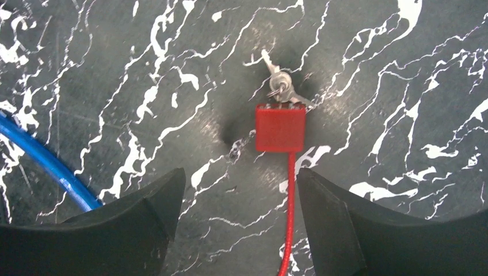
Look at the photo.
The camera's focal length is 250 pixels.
From the wrist camera view, how far is the red block seen at (280, 117) from the fingertips? Answer: I'd put it at 48 mm.
